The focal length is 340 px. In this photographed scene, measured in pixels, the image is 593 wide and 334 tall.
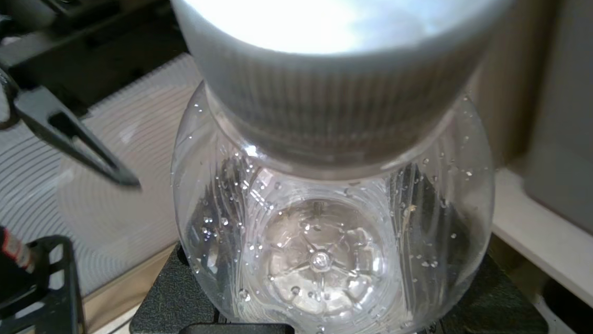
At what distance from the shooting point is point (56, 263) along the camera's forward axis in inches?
17.88

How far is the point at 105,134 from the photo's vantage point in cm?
63.9

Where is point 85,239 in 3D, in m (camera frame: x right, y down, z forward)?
(-0.490, 0.166, 0.766)

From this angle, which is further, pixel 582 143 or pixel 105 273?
pixel 105 273

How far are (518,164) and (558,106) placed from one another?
0.409ft

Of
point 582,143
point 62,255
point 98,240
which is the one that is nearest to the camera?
point 582,143

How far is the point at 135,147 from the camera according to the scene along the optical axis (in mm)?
673

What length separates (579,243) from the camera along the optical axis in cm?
29.8

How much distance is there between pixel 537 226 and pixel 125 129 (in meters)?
0.655

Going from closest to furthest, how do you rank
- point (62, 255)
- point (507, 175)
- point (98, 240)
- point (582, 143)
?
1. point (582, 143)
2. point (507, 175)
3. point (62, 255)
4. point (98, 240)

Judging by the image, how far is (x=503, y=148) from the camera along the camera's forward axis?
1.085 feet

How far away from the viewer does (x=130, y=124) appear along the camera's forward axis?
642mm

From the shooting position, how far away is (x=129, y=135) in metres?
0.653

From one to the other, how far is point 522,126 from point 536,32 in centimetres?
10.2

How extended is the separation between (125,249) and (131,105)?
0.396 metres

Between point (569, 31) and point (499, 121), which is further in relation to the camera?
point (499, 121)

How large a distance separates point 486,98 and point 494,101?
0.011 m

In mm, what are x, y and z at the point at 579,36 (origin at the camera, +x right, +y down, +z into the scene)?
(173, -79, 211)

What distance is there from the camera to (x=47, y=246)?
473 millimetres

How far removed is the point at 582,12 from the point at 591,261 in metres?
0.206

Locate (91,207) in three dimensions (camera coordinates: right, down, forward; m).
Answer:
(-0.452, 0.088, 0.731)

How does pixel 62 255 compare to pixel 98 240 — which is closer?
pixel 62 255

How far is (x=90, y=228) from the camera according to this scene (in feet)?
2.489
